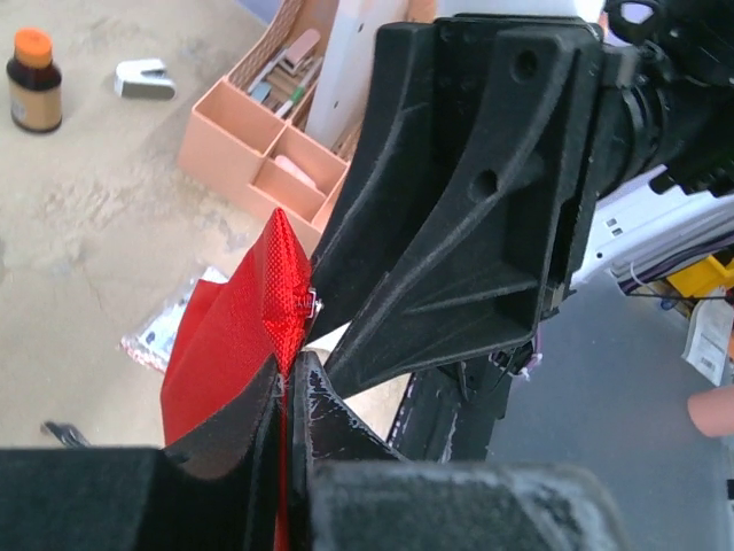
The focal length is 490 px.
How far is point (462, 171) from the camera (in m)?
0.145
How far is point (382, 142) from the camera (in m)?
0.172
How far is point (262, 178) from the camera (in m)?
0.534
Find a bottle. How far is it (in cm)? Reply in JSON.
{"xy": [32, 69], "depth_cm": 43.4}
